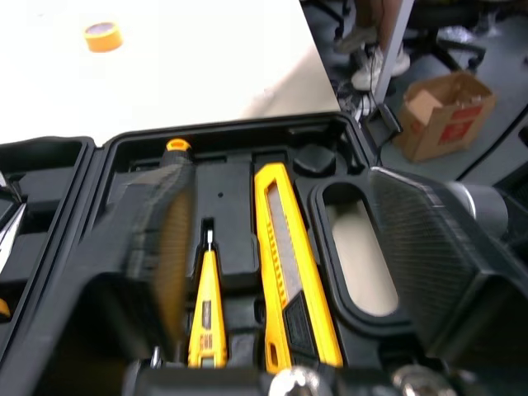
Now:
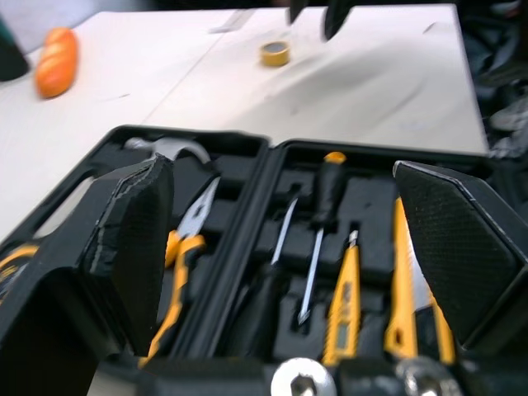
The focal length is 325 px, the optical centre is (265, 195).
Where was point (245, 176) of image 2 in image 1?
[61, 192]
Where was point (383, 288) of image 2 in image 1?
[251, 292]
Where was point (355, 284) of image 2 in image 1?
[217, 298]
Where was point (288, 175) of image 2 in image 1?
[121, 178]
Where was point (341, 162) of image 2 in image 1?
[185, 149]
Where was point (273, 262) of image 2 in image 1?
hidden
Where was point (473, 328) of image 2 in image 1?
on the gripper
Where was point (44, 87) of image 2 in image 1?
out of view
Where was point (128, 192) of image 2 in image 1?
on the gripper
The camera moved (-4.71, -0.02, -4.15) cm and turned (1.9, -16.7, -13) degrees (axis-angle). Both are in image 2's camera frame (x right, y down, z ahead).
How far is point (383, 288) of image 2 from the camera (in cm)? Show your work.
Same point in image 1: (251, 292)
Lens distortion: small
With the camera's turn undone = (251, 292) rotated by (-1.9, 16.7, 13) degrees = (323, 311)
Parallax in x = 323 - 383 = -60 px
Pixels from centre = 323 - 265 = 58 px
Depth = (focal length · move right - pixels from centre · move ahead) / parallax = (325 · (-4.71) - 58 · (-4.15)) / (-60) = (-1530.75 - (-240.7)) / (-60) = -1290.05 / (-60) = 21.5 cm
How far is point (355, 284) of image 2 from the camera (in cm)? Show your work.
Same point in image 1: (217, 298)
Lens distortion: small
With the camera's turn undone = (217, 298) rotated by (-1.9, 16.7, 13) degrees = (288, 306)
Parallax in x = 288 - 355 = -67 px
Pixels from centre = 288 - 265 = 23 px
Depth = (focal length · move right - pixels from centre · move ahead) / parallax = (325 · (-4.71) - 23 · (-4.15)) / (-67) = (-1530.75 - (-95.45)) / (-67) = -1435.3 / (-67) = 21.4 cm
